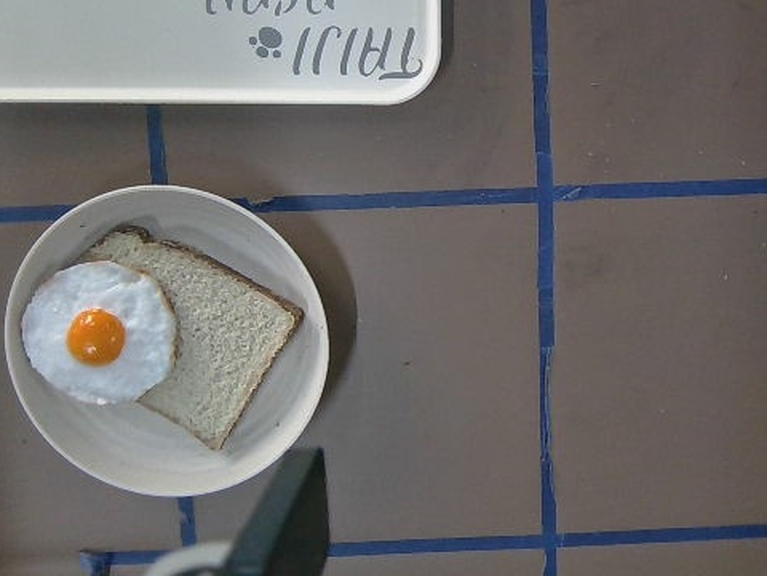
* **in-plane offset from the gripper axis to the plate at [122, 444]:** 9.9 inches left, 5.5 inches down.
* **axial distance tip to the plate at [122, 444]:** 12.0 inches.
